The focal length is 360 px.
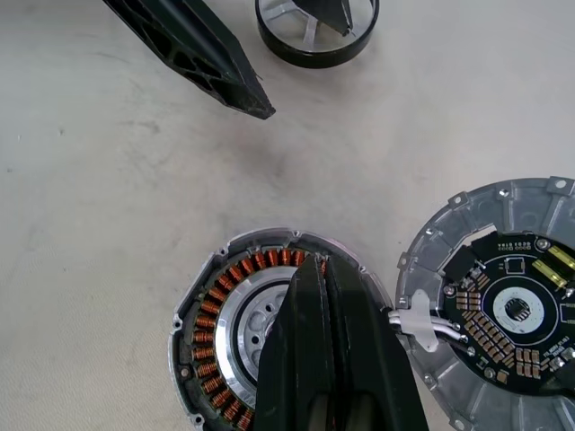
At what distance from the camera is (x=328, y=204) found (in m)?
0.195

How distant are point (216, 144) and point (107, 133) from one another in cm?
5.6

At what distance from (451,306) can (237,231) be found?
0.101 m

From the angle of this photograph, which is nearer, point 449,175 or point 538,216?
point 538,216

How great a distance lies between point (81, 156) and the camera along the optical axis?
174 millimetres

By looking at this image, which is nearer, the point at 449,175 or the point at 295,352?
the point at 295,352

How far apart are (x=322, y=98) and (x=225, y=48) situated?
0.119 m

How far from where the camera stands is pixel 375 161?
215 mm

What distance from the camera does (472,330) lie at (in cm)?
12.6

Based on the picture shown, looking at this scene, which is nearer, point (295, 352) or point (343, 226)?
point (295, 352)

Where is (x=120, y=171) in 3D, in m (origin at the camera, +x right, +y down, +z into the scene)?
(-0.081, -0.023, 0.176)

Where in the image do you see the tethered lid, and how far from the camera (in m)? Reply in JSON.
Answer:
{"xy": [508, 323], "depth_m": 0.119}

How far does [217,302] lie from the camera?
0.469 feet

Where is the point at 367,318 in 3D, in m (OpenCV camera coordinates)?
(0.017, 0.020, 0.071)

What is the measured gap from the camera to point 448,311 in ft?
0.439

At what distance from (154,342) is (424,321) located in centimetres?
11.0

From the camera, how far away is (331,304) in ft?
0.251

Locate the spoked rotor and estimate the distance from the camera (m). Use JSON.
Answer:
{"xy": [314, 31], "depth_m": 0.219}

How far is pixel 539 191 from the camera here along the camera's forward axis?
0.116 metres
